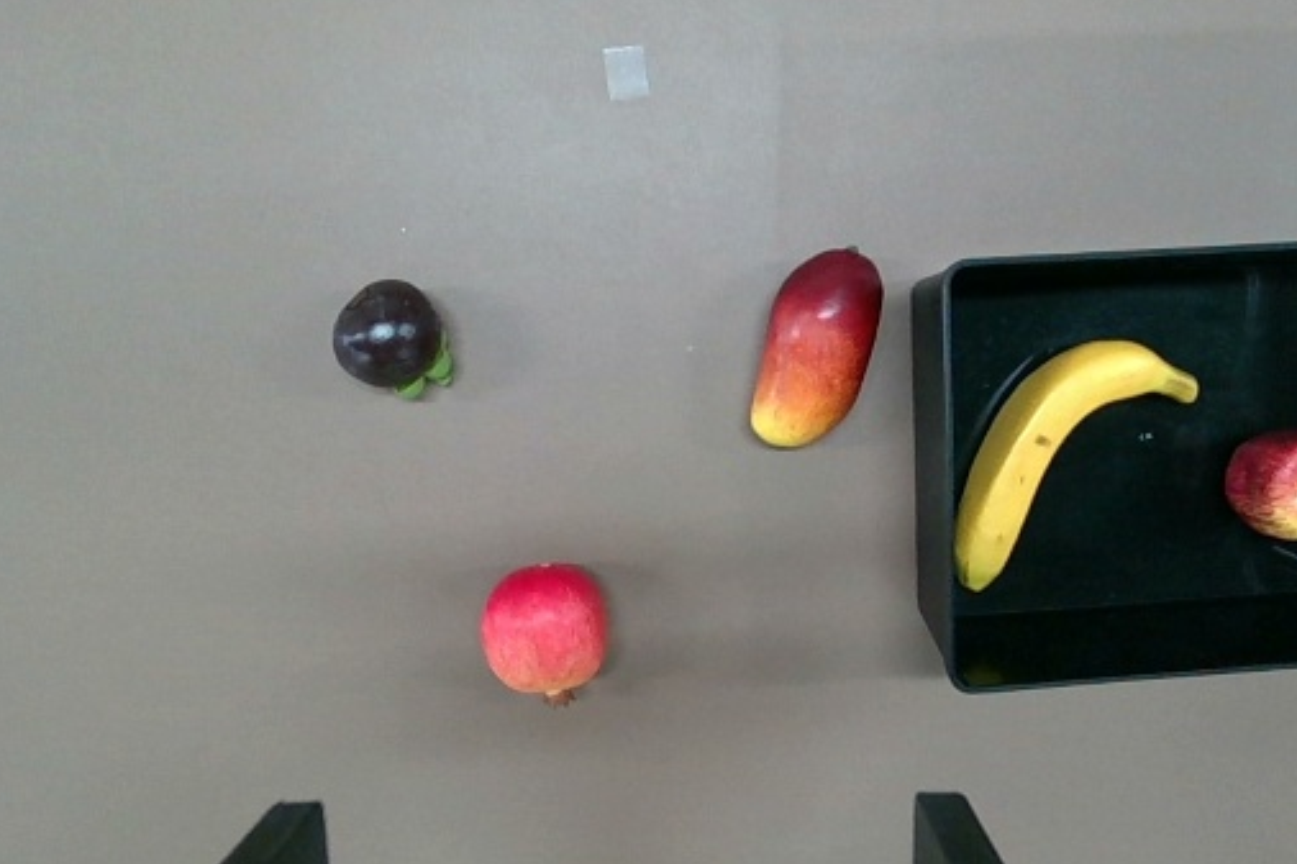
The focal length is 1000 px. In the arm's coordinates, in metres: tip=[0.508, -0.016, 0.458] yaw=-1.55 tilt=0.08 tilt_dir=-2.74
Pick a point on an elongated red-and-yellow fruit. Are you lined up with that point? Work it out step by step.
Elongated red-and-yellow fruit: pixel (826, 306)
Where the gripper would land: (650, 423)
Gap right in the picture ≈ 0.104 m
Gap up in the picture ≈ 0.072 m
Picture right, in the arm's axes = (cos(yaw), sin(yaw)) = (cos(-1.55), sin(-1.55)) = (0.021, -1.000)
Picture up, in the arm's axes = (-sin(yaw), cos(yaw)) = (1.000, 0.021)
Move = gap right × picture right + gap up × picture up = 0.104 × (0.021, -1.000) + 0.072 × (1.000, 0.021) = (0.074, -0.102) m
New position = tip + move = (0.508, -0.016) + (0.074, -0.102) = (0.582, -0.118) m
Length of the move = √(0.074² + (-0.102)²) = 0.126 m
Lined up (within 0.02 m)? 0.126 ≥ 0.02, so no
